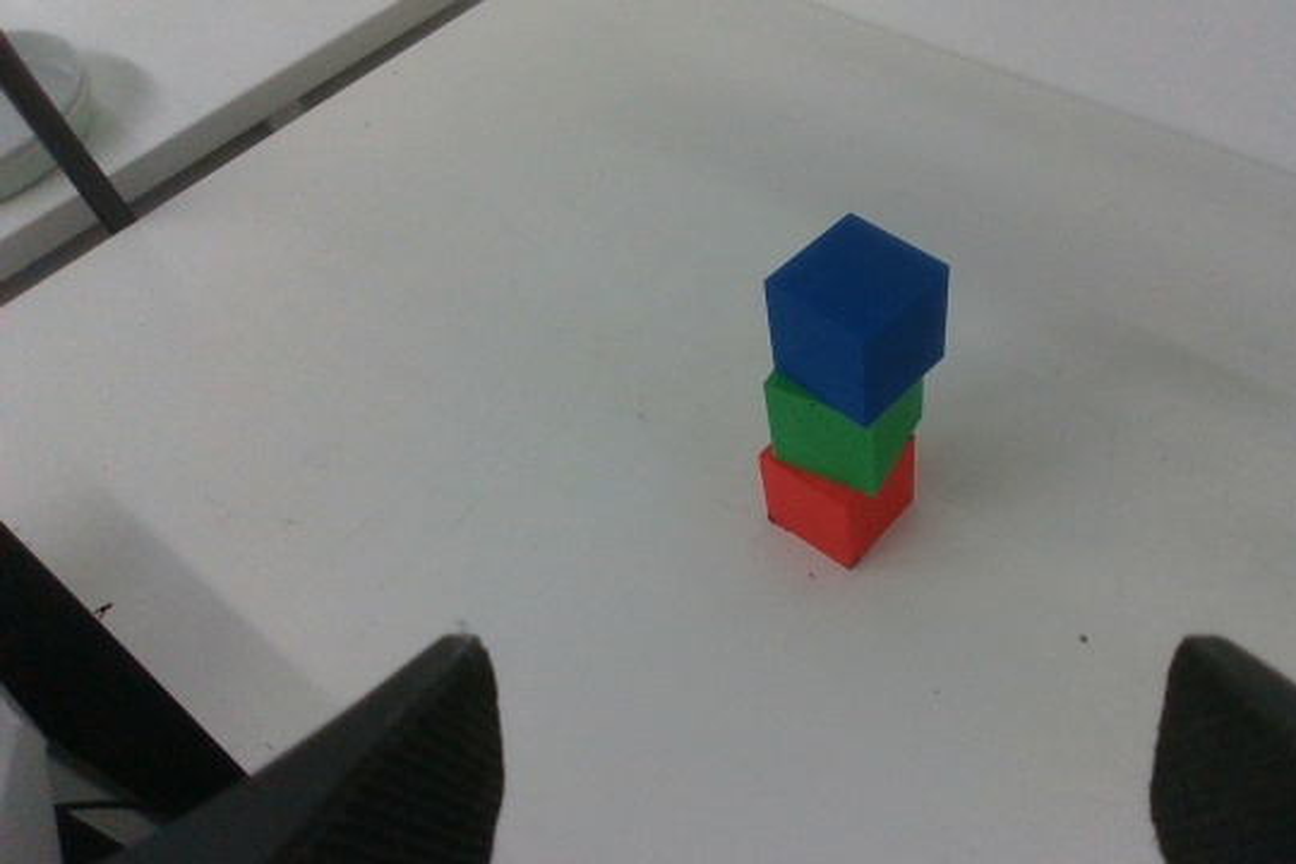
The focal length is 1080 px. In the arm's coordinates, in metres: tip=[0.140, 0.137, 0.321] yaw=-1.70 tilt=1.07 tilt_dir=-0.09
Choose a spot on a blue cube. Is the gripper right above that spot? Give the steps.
Blue cube: pixel (858, 303)
Spot straight below the gripper: below the picture
Offset right in the picture ≈ 0.014 m
Offset up in the picture ≈ 0.236 m
Picture right, in the arm's axes = (cos(yaw), sin(yaw)) = (cos(-1.70), sin(-1.70)) = (-0.129, -0.992)
Picture up, in the arm's axes = (-sin(yaw), cos(yaw)) = (0.992, -0.129)
Move = offset right * picture right + offset up * picture up = 0.014 * (-0.129, -0.992) + 0.236 * (0.992, -0.129) = (0.232, -0.044) m
New position = tip + move = (0.140, 0.137) + (0.232, -0.044) = (0.372, 0.093) m
Length of the move = sqrt(0.232^2 + (-0.044)^2) = 0.236 m
Lined up (within 0.02 m)? 0.236 >= 0.02, so no
